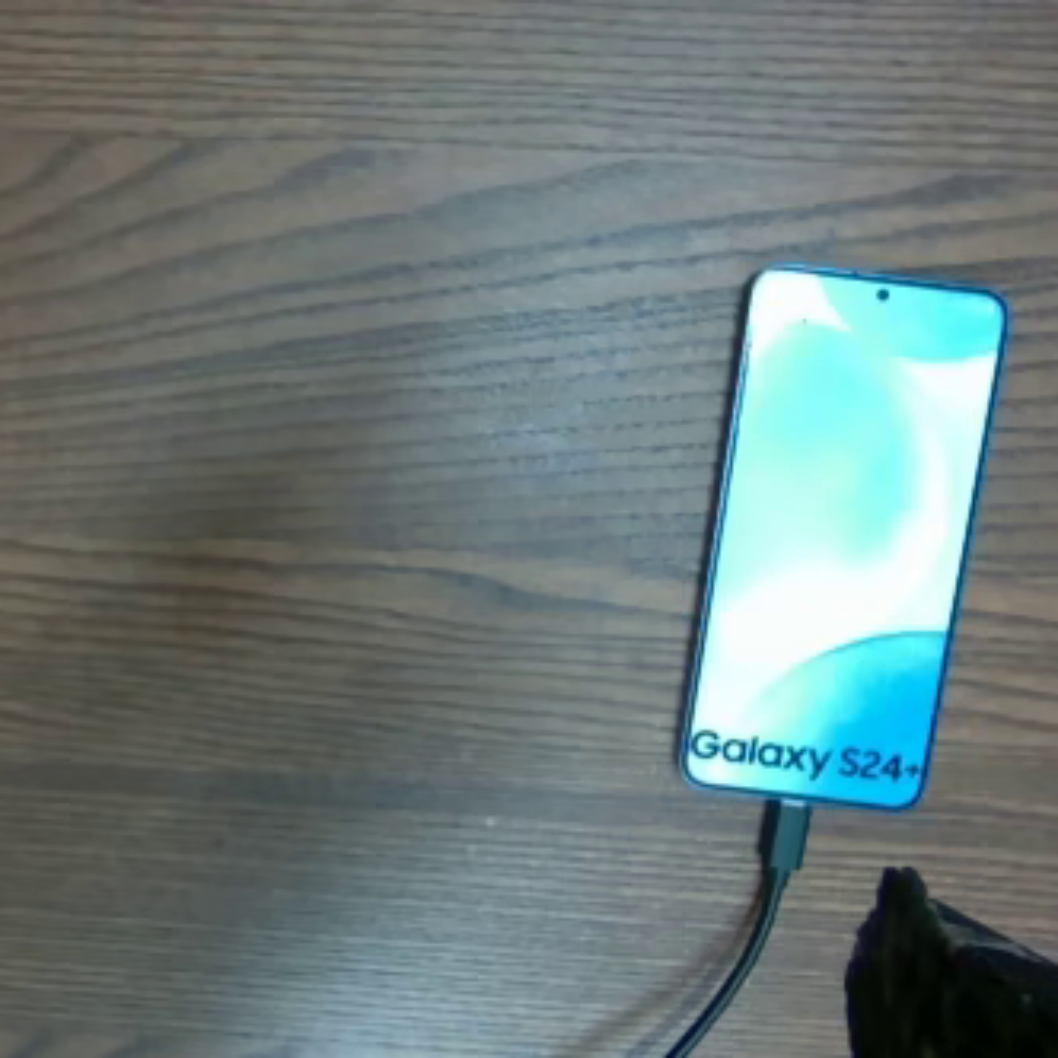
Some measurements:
Judging by the image, how wide do you think the phone seen at (868, 352) is (millimetres)? No need to be exact. Reply in plain English. Something like 76 mm.
From the image, estimate how long the phone seen at (868, 352) really is. Give it in millimetres. No need to be exact. Reply in plain English. Somewhere around 157 mm.
